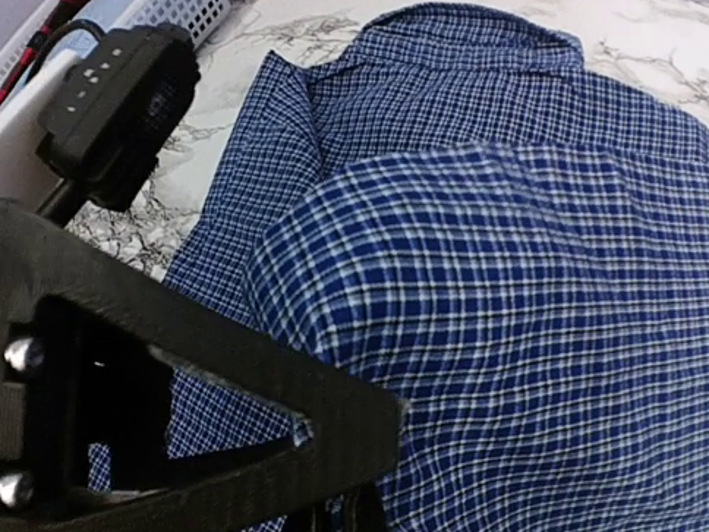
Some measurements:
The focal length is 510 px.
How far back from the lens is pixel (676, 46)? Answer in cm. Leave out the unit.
29.2

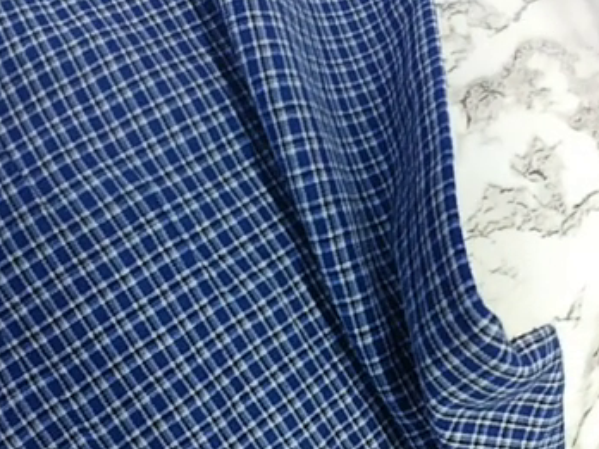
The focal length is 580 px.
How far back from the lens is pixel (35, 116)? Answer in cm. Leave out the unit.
14.8

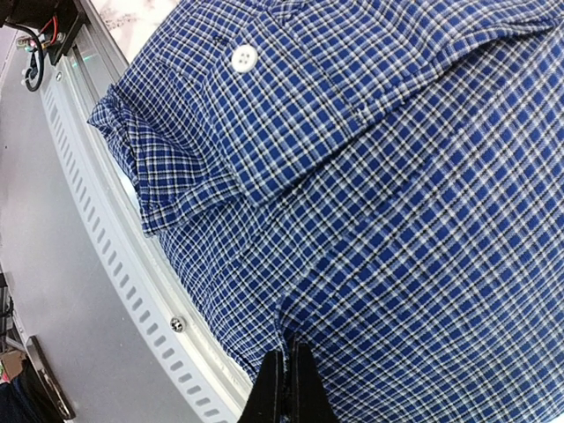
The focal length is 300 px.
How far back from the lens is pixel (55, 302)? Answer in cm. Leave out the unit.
28.1

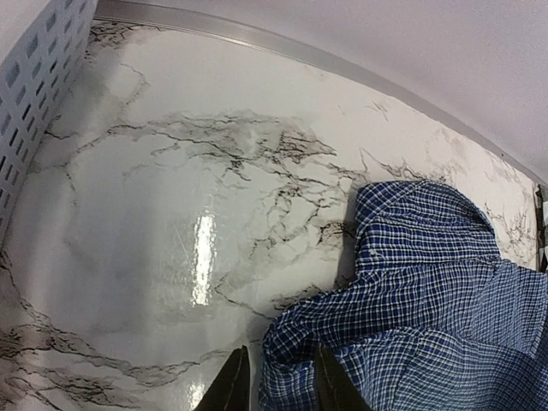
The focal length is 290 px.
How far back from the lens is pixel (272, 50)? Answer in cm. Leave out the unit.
18.4

